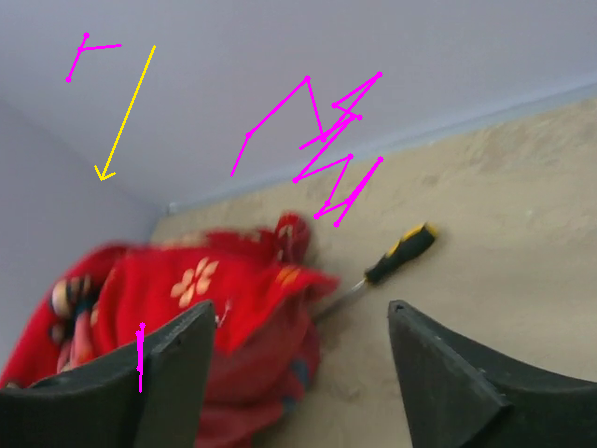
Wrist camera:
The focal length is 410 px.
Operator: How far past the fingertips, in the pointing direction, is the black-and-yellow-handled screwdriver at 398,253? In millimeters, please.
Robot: 229 mm
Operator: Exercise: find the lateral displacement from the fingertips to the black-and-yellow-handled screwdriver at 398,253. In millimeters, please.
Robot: 112 mm right
